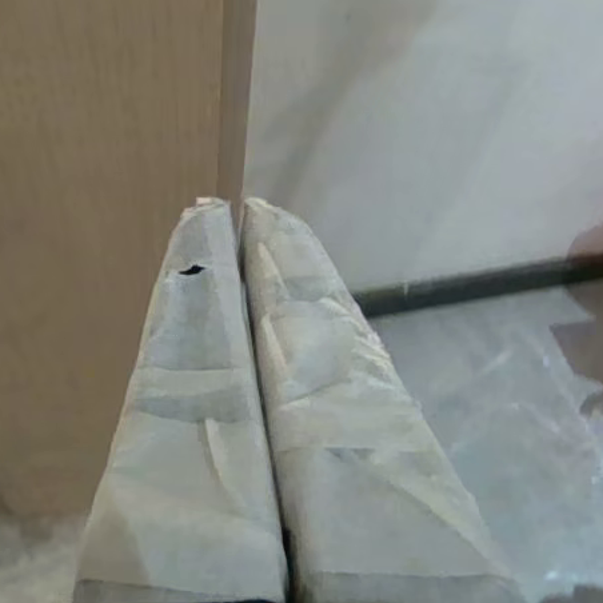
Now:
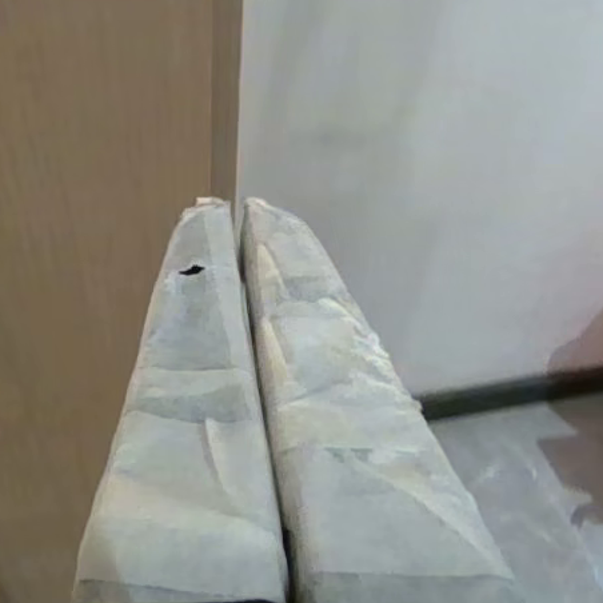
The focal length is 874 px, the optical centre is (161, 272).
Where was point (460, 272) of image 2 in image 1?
[487, 158]
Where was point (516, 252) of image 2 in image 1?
[551, 137]
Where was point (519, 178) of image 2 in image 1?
[565, 57]
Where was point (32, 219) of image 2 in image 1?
[1, 149]
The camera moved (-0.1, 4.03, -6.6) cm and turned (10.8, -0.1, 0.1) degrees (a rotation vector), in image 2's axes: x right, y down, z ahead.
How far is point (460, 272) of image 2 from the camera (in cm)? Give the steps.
In image 1: (487, 158)
Lens distortion: small
With the camera's turn undone = (487, 158) rotated by (-10.8, 0.1, -0.1) degrees = (486, 323)
Parallax in y = 323 − 272 = 51 px
Pixels from centre = 323 − 272 = 51 px
Depth = (focal length × move down − pixels from centre × move ahead) / parallax = (874 × 4.03 − 51 × (-6.6)) / 51 = (3522.22 − (-336.6)) / 51 = 3858.82 / 51 = 75.7 cm
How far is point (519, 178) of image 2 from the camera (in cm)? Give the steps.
In image 1: (565, 57)
Lens distortion: small
With the camera's turn undone = (565, 57) rotated by (-10.8, 0.1, -0.1) degrees = (555, 225)
Parallax in y = 225 − 178 = 47 px
Pixels from centre = 225 − 272 = -47 px
Depth = (focal length × move down − pixels from centre × move ahead) / parallax = (874 × 4.03 − (-47) × (-6.6)) / 47 = (3522.22 − 310.2) / 47 = 3212.02 / 47 = 68.3 cm
